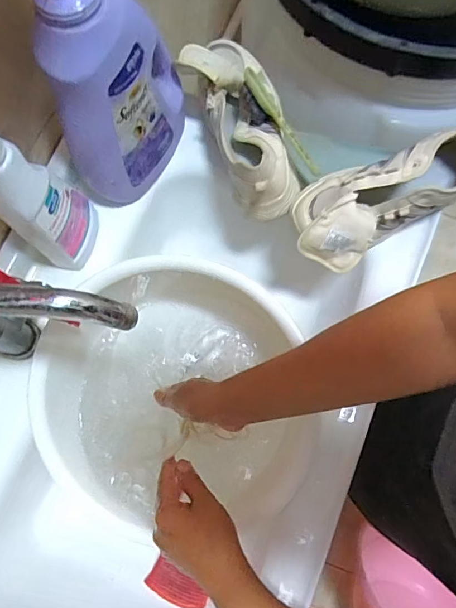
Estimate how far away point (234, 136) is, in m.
0.498
